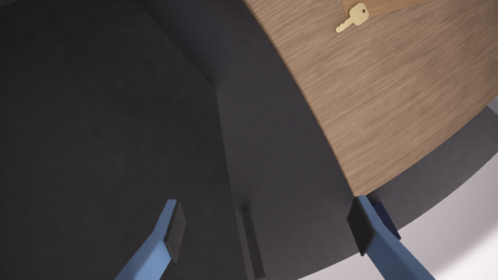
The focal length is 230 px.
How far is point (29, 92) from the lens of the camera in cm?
22.0

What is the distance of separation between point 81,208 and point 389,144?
0.46 meters

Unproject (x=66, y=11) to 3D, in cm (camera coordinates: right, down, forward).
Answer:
(-40.2, -28.4, 35.0)

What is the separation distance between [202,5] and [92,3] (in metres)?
0.47

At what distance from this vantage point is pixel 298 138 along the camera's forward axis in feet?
4.64

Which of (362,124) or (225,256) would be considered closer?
(362,124)

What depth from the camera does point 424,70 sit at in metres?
0.25

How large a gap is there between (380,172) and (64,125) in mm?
527

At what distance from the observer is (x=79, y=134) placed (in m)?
0.29

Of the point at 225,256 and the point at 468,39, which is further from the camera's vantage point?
the point at 225,256

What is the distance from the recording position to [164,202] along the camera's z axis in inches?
15.22

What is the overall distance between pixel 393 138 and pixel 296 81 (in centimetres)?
21.1

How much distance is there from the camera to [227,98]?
114.2cm

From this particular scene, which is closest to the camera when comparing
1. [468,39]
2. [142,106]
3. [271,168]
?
[468,39]

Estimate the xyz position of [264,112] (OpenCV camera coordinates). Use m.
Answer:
(0.081, -0.147, 1.238)

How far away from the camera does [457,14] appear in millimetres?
193

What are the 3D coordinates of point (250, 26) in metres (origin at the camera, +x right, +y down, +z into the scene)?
(0.005, -0.486, 0.926)

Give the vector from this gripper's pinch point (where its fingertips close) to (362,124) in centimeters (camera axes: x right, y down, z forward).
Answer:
(14.1, -6.1, 16.6)

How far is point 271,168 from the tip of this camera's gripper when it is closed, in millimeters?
1439

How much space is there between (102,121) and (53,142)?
11.5 cm

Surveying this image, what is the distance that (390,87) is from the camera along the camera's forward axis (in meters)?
0.26

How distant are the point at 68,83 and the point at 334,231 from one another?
2.88m

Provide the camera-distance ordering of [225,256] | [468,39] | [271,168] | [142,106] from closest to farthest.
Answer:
[468,39]
[225,256]
[142,106]
[271,168]

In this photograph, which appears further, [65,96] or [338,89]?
[65,96]

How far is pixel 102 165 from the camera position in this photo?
0.989 feet

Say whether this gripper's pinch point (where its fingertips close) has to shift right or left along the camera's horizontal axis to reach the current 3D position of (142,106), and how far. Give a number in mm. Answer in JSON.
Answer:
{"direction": "left", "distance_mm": 247}

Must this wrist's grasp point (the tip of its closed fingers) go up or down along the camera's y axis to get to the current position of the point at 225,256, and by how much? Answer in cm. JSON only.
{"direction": "down", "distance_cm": 20.4}
